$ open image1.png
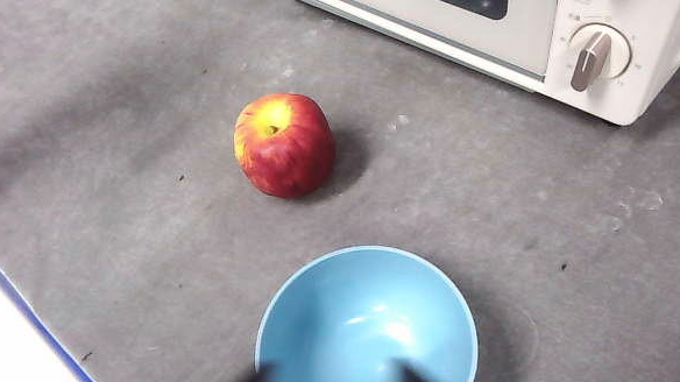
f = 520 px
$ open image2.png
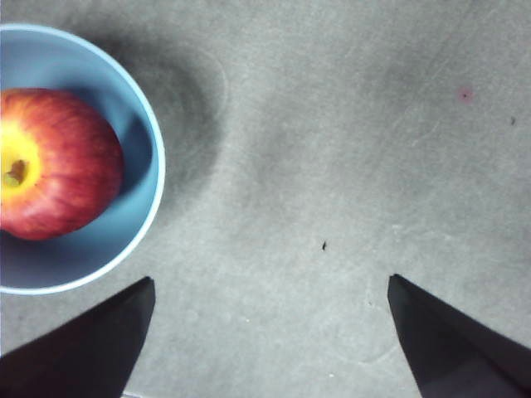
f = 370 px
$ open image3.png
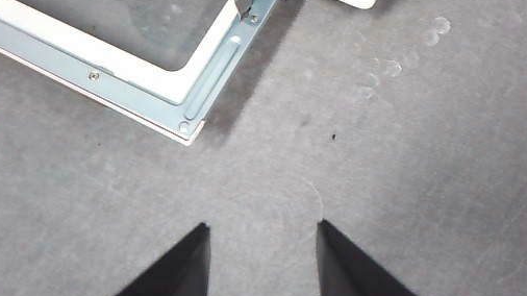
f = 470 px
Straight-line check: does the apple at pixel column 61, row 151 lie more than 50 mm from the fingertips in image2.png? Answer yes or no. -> Yes.
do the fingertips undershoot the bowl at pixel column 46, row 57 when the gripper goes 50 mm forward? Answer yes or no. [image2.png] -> Yes.
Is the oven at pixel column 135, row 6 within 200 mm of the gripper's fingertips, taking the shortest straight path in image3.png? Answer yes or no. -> No.
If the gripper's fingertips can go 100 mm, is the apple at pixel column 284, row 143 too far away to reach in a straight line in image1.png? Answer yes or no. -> Yes.
